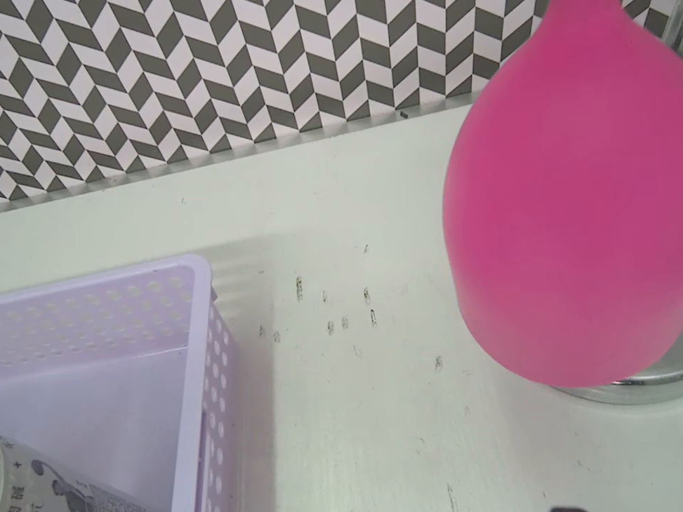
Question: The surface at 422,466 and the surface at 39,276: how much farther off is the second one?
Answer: 4.9 inches

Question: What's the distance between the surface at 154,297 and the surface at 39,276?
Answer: 7.2 inches

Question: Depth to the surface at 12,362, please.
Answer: 13.0 inches

